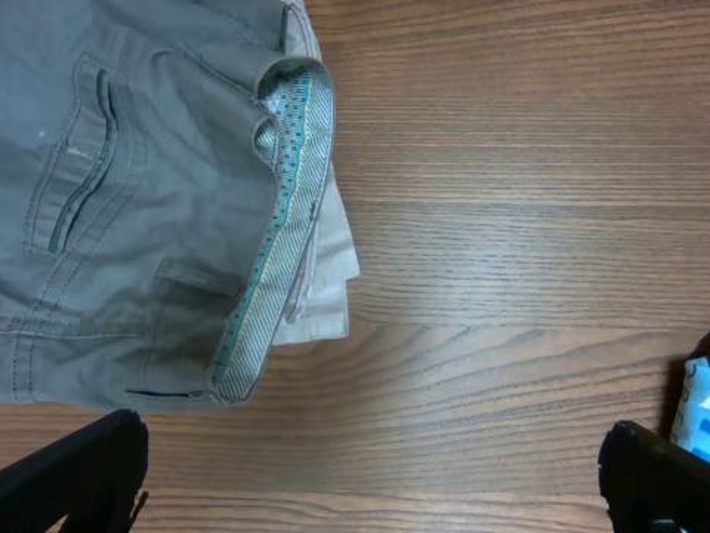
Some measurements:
viewer distance to the surface at (231, 64): 24.3 centimetres
the surface at (687, 342) z-depth: 33.9 centimetres
further back: the surface at (707, 114) or the surface at (116, 274): the surface at (707, 114)
lens-to-surface at (201, 151) distance: 28.1 centimetres
